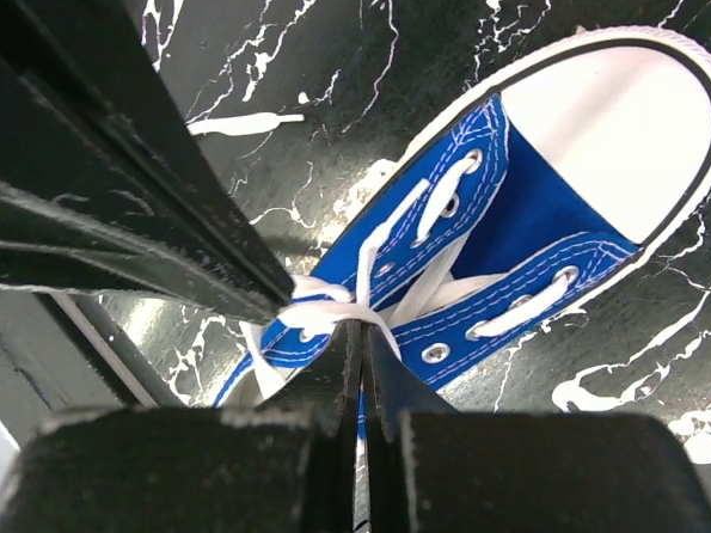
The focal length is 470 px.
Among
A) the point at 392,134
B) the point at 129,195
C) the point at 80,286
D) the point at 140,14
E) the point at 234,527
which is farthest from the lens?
the point at 140,14

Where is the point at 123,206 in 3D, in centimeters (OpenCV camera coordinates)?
(-4.0, -1.0, 8.1)

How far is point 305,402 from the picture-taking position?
0.271 ft

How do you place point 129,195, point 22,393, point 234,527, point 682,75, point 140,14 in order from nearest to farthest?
point 234,527, point 129,195, point 682,75, point 140,14, point 22,393

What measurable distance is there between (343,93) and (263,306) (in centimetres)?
14.4

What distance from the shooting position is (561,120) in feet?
0.496

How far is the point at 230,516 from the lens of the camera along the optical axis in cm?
3.0

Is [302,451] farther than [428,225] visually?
No

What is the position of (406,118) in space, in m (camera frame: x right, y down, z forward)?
(0.023, -0.067, 0.213)

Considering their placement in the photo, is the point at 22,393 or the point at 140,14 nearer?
the point at 140,14

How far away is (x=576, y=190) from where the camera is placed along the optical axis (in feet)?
0.490

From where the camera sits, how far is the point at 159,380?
309 mm

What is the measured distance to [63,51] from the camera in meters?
0.069

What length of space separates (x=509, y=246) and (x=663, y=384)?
0.303ft

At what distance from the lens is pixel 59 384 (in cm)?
34.5

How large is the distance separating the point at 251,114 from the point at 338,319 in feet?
0.491

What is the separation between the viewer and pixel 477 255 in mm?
166

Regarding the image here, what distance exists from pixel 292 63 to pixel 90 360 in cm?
24.9

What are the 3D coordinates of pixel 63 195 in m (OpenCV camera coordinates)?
(-0.045, -0.011, 0.072)

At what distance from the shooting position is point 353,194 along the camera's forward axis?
0.229 metres

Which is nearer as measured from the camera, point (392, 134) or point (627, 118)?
point (627, 118)

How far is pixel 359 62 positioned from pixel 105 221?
0.171 m
